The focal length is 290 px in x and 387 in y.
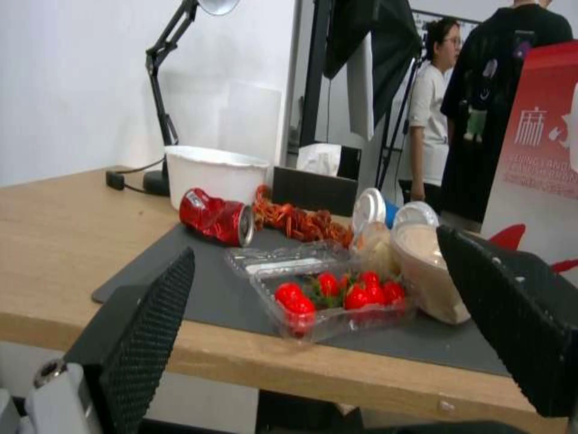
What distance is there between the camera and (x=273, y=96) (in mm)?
792

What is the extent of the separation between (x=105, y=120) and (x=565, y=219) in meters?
1.047

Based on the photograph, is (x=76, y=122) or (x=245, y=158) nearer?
(x=245, y=158)

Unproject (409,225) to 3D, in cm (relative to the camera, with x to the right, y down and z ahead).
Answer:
(18.2, 0.2, 44.5)

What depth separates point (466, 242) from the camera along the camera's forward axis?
100mm

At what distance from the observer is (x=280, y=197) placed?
0.778 meters

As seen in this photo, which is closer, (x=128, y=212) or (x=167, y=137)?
(x=128, y=212)

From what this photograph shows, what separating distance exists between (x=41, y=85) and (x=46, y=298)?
82.9 centimetres

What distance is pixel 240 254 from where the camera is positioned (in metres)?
0.416

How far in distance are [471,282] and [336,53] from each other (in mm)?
1154

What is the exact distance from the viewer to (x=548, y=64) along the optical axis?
405 mm

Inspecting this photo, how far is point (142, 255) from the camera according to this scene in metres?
0.387

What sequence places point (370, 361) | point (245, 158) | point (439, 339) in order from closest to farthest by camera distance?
point (370, 361), point (439, 339), point (245, 158)

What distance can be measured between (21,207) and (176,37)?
405 millimetres

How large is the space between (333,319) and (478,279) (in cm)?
20.2

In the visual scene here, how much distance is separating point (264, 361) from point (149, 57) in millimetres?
727

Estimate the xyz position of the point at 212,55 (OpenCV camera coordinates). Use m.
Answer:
(-0.220, -0.358, 0.823)

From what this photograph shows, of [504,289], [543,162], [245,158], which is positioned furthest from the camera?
[245,158]

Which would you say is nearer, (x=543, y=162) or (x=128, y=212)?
(x=543, y=162)

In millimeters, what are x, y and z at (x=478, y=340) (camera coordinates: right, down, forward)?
(211, 97, 327)

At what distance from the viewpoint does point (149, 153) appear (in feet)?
2.868

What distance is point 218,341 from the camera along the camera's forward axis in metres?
0.265

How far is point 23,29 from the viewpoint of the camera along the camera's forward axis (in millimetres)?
813
